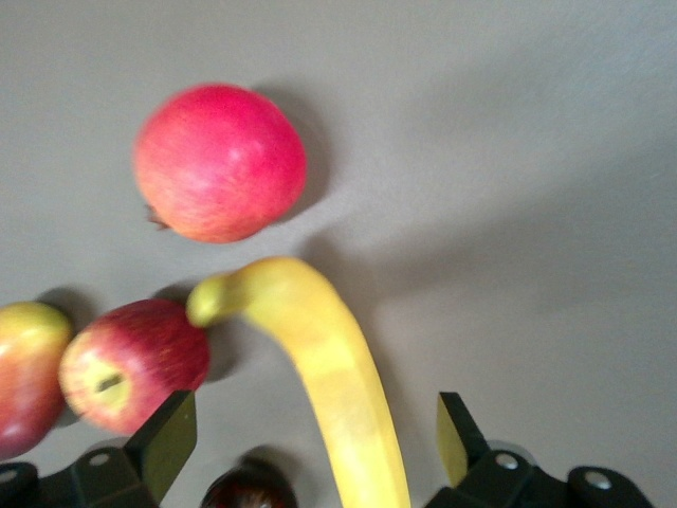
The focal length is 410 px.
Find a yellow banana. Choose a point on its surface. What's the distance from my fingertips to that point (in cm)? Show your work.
Where the fingertips would meet: pixel (316, 413), depth ≈ 16.4 cm
Yellow banana: pixel (329, 361), depth ≈ 20.6 cm
Forward = object depth - fingertip depth = 20.6 - 16.4 = 4.2 cm
Right of the fingertips ≈ 0.4 cm
Down from the fingertips ≈ -1.0 cm
Total distance = sqrt(forward^2 + right^2 + down^2) = sqrt(4.2^2 + 0.4^2 + (-1.0)^2) = 4.3 cm
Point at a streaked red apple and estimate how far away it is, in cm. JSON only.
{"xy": [132, 361], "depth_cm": 20.8}
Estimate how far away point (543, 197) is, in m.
0.210
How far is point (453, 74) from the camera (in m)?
0.206
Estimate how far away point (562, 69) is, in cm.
19.6
